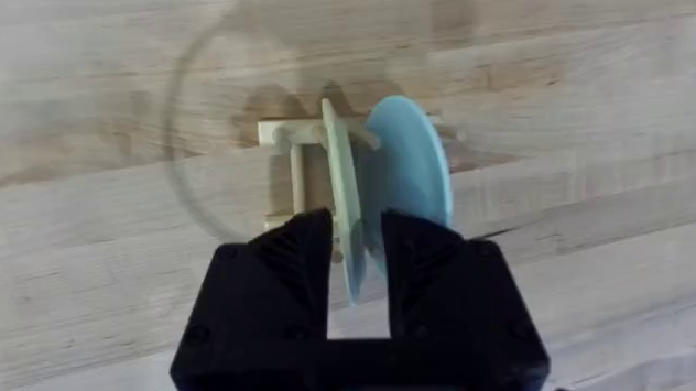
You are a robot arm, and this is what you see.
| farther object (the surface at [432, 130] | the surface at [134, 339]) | the surface at [134, 339] |
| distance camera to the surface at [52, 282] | 11 inches |
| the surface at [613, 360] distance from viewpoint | 15 inches |
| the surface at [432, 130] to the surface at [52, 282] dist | 10 inches |
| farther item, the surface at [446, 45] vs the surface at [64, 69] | the surface at [446, 45] |
